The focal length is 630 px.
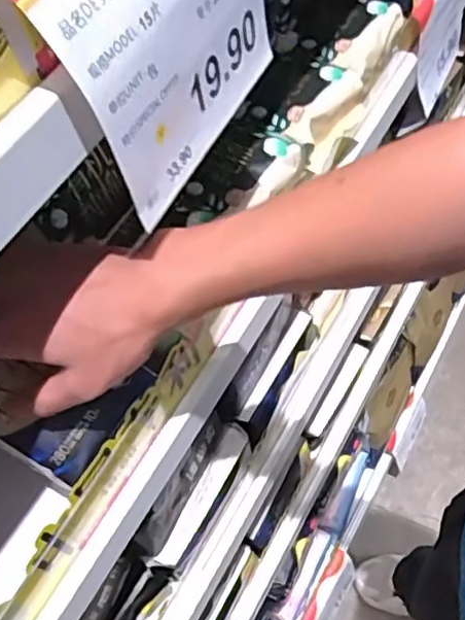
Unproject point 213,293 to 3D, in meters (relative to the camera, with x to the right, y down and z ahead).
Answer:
(-0.008, -0.007, 0.334)

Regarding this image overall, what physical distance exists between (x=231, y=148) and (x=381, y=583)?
100.7 centimetres

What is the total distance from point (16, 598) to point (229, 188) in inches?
12.16

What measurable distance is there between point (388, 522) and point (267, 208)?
1.133 metres

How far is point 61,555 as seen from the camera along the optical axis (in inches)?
15.96

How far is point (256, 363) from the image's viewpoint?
24.77 inches

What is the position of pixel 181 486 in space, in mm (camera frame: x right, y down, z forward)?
(-45, 161, 560)

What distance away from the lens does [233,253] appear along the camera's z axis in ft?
1.069

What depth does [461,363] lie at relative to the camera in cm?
154.6

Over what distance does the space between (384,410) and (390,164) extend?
89.4cm

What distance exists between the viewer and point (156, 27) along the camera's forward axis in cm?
28.8

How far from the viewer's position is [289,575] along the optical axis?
929mm

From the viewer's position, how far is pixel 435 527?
4.189 feet

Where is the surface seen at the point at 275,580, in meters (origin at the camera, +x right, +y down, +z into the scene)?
(0.064, 0.415, 0.912)

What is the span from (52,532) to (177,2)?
0.293 metres

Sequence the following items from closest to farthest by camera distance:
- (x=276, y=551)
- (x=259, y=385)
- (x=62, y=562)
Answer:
(x=62, y=562) → (x=259, y=385) → (x=276, y=551)

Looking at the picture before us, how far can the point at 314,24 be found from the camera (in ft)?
1.978

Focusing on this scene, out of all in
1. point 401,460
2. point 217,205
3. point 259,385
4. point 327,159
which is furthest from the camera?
point 401,460

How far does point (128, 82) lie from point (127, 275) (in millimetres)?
97

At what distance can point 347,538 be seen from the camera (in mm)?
1161

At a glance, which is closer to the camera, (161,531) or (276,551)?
(161,531)

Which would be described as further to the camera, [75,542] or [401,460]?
[401,460]

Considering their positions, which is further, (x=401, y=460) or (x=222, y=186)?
(x=401, y=460)
